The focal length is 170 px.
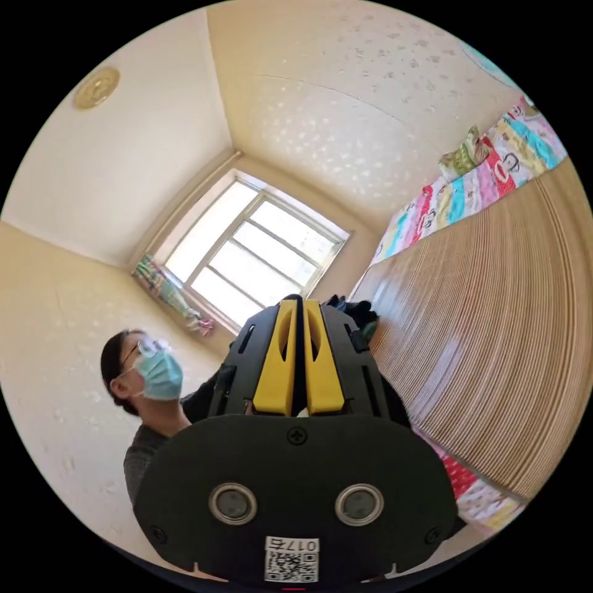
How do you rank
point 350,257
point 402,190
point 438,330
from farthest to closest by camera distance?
point 350,257 → point 402,190 → point 438,330

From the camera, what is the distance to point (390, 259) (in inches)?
52.31

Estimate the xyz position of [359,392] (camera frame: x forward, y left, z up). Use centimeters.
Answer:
(6.1, -2.6, -3.6)

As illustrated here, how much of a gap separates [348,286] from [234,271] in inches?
67.65

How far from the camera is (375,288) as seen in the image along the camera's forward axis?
129.6cm

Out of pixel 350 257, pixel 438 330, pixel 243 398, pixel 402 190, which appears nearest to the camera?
pixel 243 398

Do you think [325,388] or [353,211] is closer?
[325,388]

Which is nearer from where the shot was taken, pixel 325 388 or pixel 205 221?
pixel 325 388

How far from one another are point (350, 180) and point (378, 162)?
1.709 feet

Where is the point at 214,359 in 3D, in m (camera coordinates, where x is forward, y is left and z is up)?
(2.034, 1.034, -0.738)

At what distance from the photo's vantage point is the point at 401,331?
694 mm

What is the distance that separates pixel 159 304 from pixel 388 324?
113.37 inches

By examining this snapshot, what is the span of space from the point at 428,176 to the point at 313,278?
195.0cm

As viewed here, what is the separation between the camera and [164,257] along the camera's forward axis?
2.498 m

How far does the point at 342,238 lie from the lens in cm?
253.3

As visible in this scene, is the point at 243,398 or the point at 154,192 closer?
the point at 243,398

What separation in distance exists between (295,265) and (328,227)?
816 millimetres

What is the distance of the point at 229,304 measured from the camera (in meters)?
2.522

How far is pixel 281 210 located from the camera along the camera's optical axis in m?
2.705

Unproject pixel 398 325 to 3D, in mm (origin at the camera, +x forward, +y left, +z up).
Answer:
(750, -505, -110)

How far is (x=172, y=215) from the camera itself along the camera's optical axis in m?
2.245

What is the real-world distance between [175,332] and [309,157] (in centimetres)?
296.6

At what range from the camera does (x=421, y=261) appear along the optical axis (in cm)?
83.7
